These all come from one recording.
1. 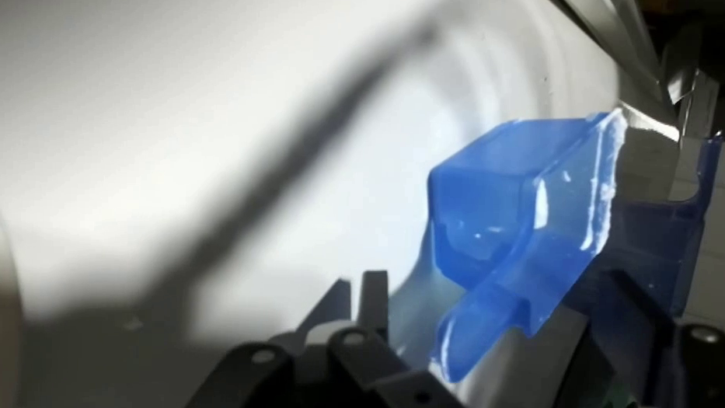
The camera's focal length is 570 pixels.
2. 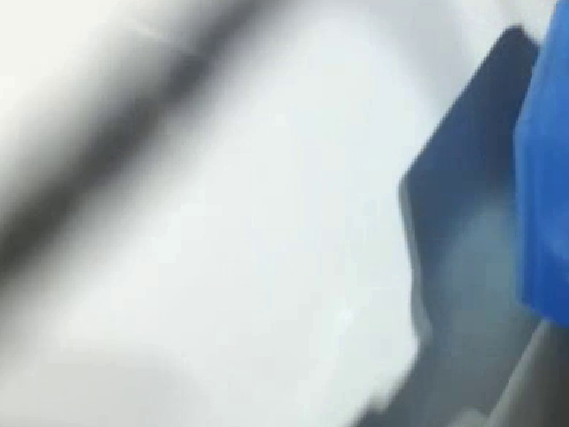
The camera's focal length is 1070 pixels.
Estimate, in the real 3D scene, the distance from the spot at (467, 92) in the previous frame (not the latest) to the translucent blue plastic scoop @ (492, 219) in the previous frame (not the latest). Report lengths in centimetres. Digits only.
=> 5.4
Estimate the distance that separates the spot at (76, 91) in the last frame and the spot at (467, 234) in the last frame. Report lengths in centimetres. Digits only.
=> 11.2
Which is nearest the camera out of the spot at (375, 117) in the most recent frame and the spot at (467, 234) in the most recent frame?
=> spot at (375, 117) in the most recent frame
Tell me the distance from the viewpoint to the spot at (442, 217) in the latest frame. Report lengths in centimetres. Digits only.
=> 23.0
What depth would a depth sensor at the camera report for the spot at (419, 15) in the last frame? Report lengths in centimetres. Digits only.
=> 21.1
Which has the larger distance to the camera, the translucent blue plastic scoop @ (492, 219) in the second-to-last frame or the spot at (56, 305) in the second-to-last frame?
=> translucent blue plastic scoop @ (492, 219) in the second-to-last frame
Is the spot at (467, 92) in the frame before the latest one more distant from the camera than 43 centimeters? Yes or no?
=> No.
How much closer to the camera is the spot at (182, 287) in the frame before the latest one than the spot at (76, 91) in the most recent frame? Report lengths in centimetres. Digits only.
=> 2.6
